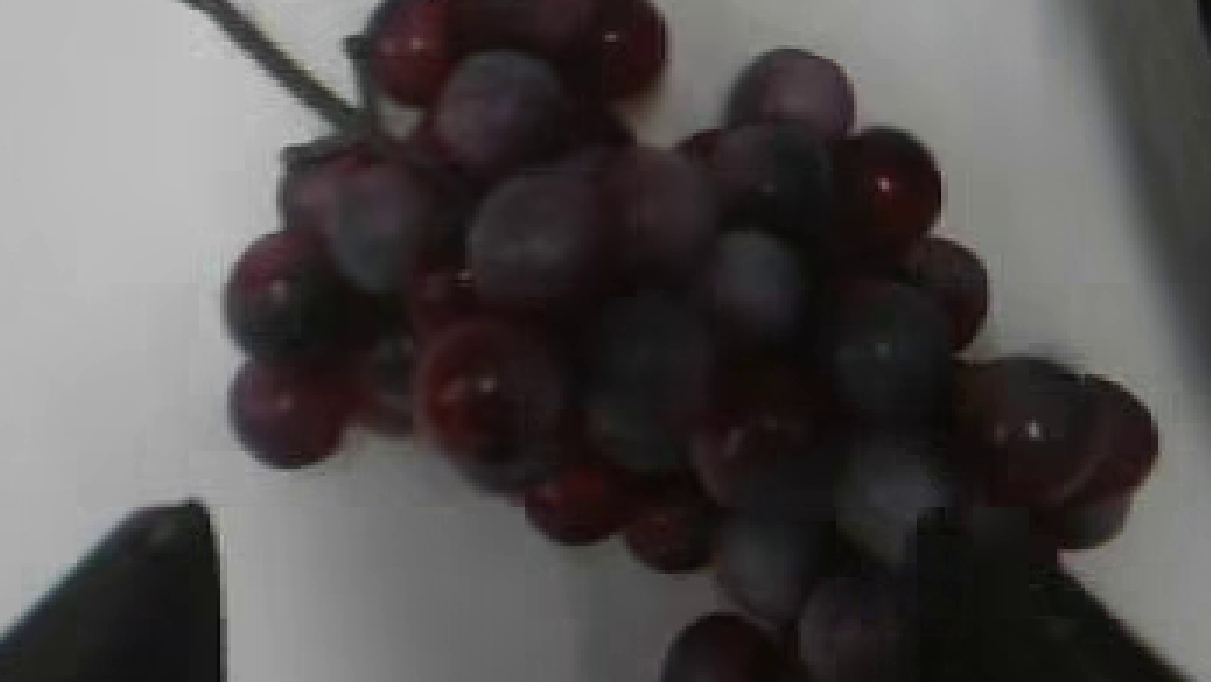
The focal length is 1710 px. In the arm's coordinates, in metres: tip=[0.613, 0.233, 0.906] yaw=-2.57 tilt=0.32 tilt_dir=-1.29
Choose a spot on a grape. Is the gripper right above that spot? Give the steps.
Grape: at (288, 410)
Spot straight below the gripper: (492, 431)
Offset right in the picture ≈ -0.025 m
Offset up in the picture ≈ -0.003 m
Picture right, in the arm's axes = (cos(yaw), sin(yaw)) = (cos(-2.57), sin(-2.57)) = (-0.841, -0.541)
Picture up, in the arm's axes = (-sin(yaw), cos(yaw)) = (0.541, -0.841)
Move = offset right × picture right + offset up × picture up = -0.025 × (-0.841, -0.541) + (-0.003) × (0.541, -0.841) = (0.019, 0.016) m
New position = tip + move = (0.613, 0.233) + (0.019, 0.016) = (0.632, 0.249) m
Distance to move = √(0.019² + 0.016²) = 0.025 m
Lined up (within 0.02 m)? 0.025 ≥ 0.02, so no
